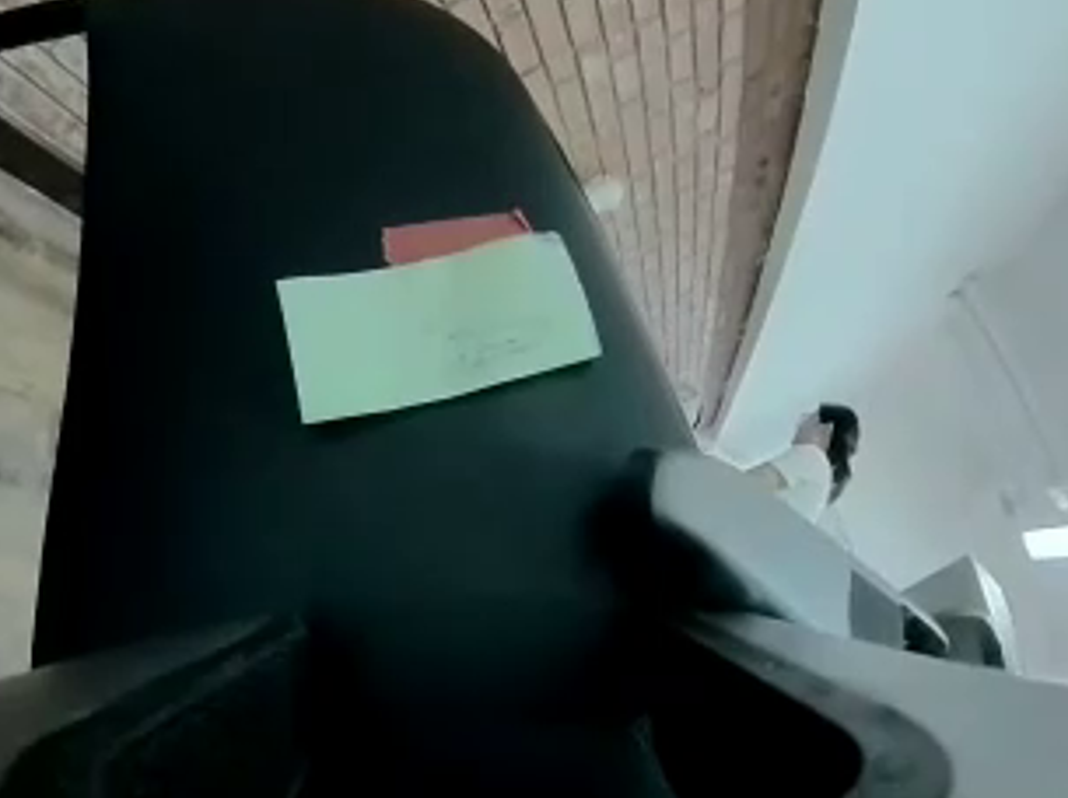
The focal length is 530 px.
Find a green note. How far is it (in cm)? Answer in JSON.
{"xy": [442, 330], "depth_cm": 12.2}
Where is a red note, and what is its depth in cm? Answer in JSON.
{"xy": [456, 232], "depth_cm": 13.9}
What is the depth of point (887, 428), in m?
3.14
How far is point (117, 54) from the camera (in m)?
0.17
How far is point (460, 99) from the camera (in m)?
0.17
